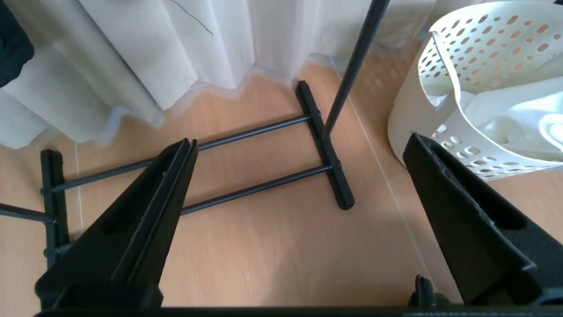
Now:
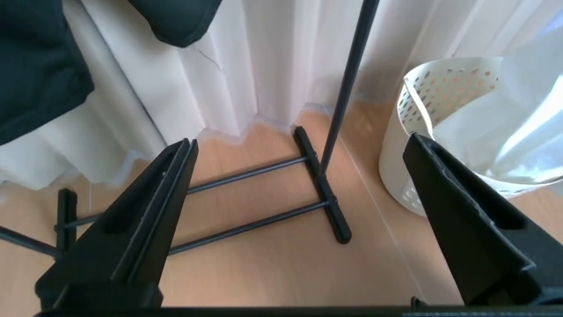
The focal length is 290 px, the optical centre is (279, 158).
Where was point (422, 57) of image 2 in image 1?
[450, 1]
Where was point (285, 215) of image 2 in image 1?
[285, 179]
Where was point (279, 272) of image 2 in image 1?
[278, 238]
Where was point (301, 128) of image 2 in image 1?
[304, 82]
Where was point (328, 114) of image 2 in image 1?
[336, 68]
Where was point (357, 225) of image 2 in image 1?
[361, 191]
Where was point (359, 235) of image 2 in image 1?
[362, 201]
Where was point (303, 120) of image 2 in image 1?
[307, 73]
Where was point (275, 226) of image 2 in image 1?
[275, 191]
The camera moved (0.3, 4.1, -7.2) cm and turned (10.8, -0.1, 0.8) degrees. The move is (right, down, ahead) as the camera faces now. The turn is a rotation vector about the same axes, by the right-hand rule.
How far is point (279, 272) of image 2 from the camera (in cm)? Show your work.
Same point in image 1: (278, 238)
Lens distortion: small
Without the rotation = (278, 238) rotated by (-10.8, 0.1, -0.8) degrees = (280, 301)
Disparity in y = 301 - 272 = 29 px
Pixels from centre = 301 - 158 = 143 px
Depth = (focal length · move down - pixels from centre · move ahead) / disparity = (290 · 4.1 - 143 · (-7.2)) / 29 = (1189 - (-1029.6)) / 29 = 2218.6 / 29 = 76.5 cm
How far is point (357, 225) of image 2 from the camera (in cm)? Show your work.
Same point in image 1: (361, 191)
Lens distortion: small
Without the rotation = (361, 191) rotated by (-10.8, 0.1, -0.8) degrees = (366, 247)
Disparity in y = 247 - 225 = 22 px
Pixels from centre = 247 - 158 = 89 px
Depth = (focal length · move down - pixels from centre · move ahead) / disparity = (290 · 4.1 - 89 · (-7.2)) / 22 = (1189 - (-640.8)) / 22 = 1829.8 / 22 = 83.2 cm
